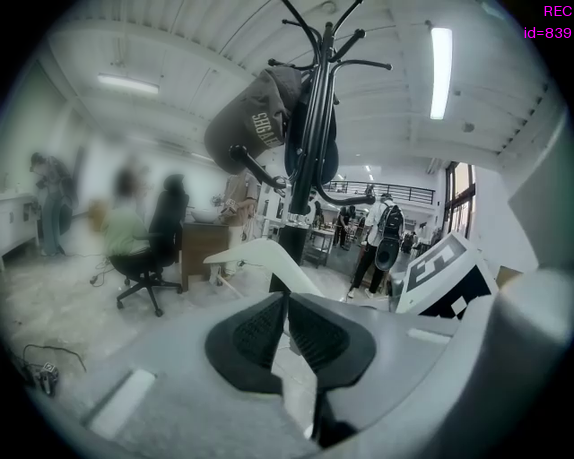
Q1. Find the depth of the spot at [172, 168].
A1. about 3.72 meters

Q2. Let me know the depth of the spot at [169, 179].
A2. about 1.07 meters

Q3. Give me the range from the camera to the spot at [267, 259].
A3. about 0.19 meters

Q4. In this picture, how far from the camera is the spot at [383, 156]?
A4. about 2.66 meters

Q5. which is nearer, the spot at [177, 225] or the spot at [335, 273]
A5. the spot at [177, 225]

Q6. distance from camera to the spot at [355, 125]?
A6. about 2.06 meters

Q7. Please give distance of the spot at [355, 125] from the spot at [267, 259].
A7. about 3.05 meters

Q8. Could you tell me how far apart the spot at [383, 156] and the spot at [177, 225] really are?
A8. about 4.10 meters

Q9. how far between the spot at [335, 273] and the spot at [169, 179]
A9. about 3.17 meters

